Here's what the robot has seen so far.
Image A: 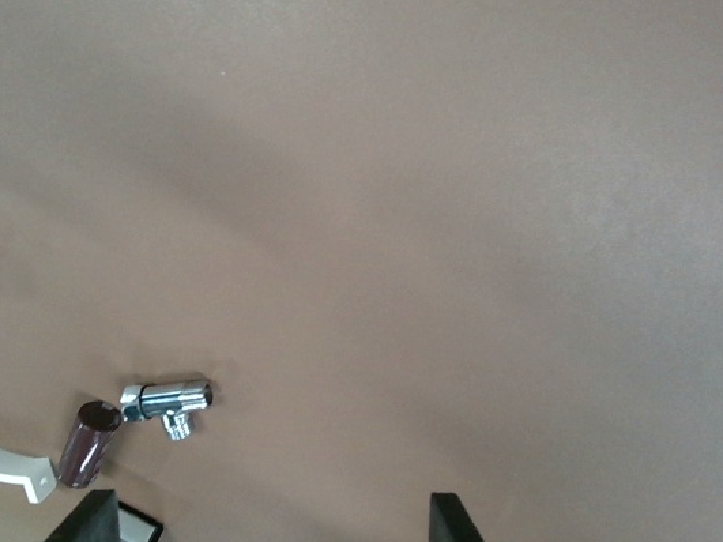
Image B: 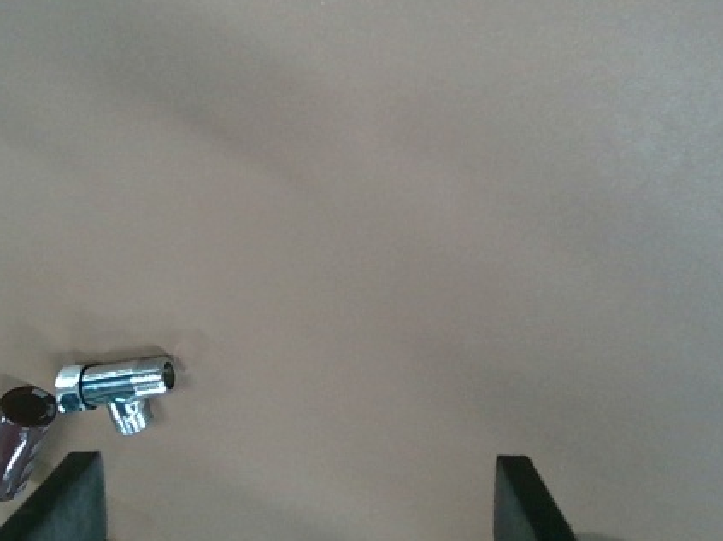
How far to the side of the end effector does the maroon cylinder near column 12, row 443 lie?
Roughly 16.2 centimetres left.
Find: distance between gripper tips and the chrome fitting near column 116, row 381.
Estimated at 20.0 centimetres.
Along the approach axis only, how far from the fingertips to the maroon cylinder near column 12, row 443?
17.7 centimetres or so.
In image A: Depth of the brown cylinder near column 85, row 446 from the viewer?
That's 35.9 centimetres.
